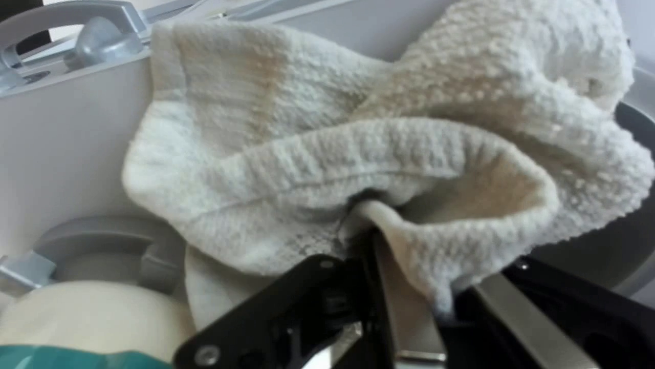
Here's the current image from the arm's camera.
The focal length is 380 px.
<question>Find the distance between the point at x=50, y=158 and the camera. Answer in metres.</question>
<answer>Roughly 0.162 m.</answer>
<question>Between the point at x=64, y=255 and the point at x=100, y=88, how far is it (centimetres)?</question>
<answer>It's about 9.4 cm.</answer>
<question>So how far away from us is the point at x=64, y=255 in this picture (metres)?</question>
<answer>Roughly 0.186 m.</answer>
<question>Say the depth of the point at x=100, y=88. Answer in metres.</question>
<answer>Roughly 0.142 m from the viewpoint.</answer>
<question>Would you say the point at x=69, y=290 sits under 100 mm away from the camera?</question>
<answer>No</answer>
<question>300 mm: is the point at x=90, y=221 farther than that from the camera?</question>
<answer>No</answer>
